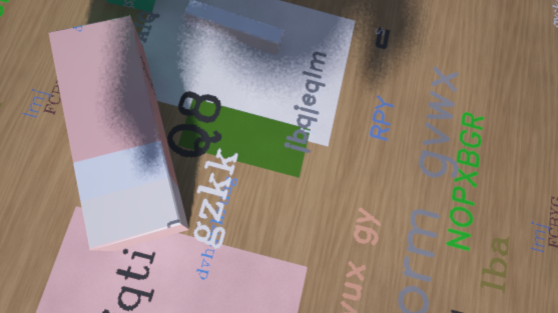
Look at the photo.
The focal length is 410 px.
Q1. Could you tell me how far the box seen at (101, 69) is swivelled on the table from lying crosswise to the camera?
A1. approx. 73°

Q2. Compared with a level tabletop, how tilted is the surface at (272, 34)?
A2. approx. 1°

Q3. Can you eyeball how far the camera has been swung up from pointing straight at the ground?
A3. approx. 15°

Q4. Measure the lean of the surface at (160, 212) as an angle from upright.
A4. approx. 90°

